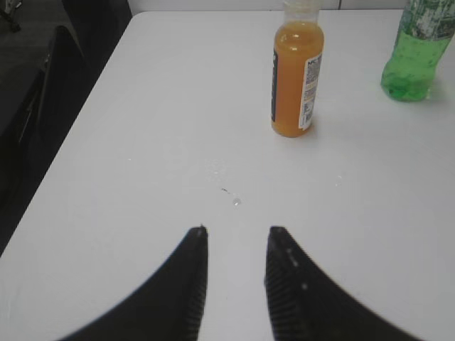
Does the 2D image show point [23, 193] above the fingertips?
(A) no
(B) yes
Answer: B
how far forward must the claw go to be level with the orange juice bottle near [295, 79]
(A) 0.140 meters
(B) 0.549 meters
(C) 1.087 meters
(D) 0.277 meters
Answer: D
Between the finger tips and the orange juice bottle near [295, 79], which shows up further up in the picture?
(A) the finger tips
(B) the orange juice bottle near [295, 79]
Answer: B
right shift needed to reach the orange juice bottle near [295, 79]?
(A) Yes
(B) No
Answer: A
